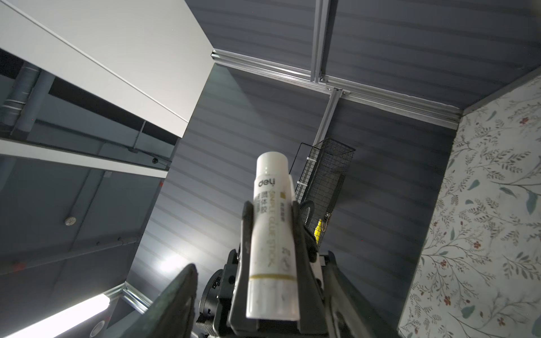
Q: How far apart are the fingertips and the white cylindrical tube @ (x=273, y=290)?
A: 1.2 cm
